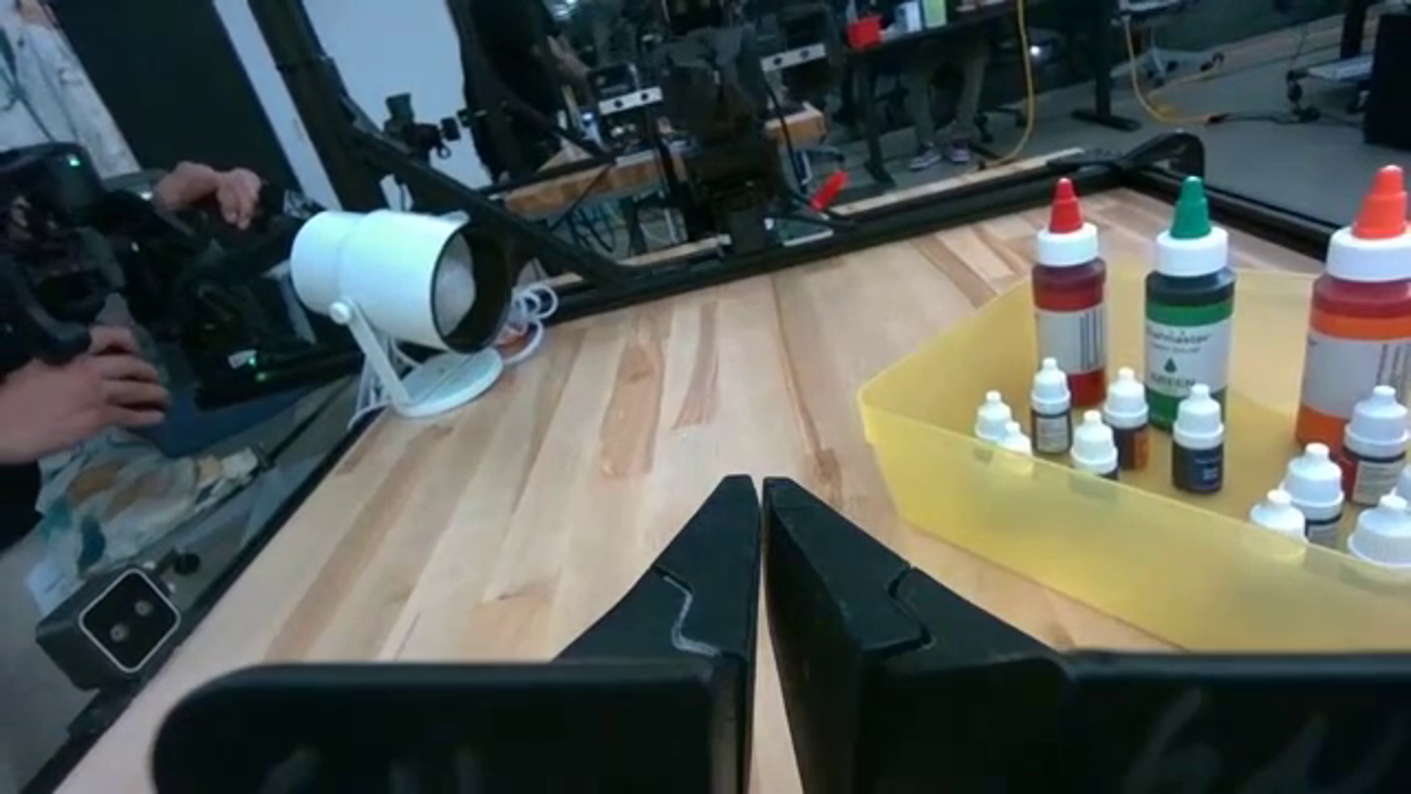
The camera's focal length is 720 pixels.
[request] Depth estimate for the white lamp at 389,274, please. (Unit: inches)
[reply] Approximately 21.5 in.
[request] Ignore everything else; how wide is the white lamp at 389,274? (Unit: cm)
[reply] 12.0 cm or so.
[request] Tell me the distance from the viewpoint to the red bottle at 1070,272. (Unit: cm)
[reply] The red bottle at 1070,272 sits about 35.2 cm away.
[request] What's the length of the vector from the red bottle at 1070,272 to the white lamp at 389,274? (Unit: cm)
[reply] I get 46.5 cm.
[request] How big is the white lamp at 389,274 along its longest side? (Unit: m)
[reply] I'd say 0.183 m.
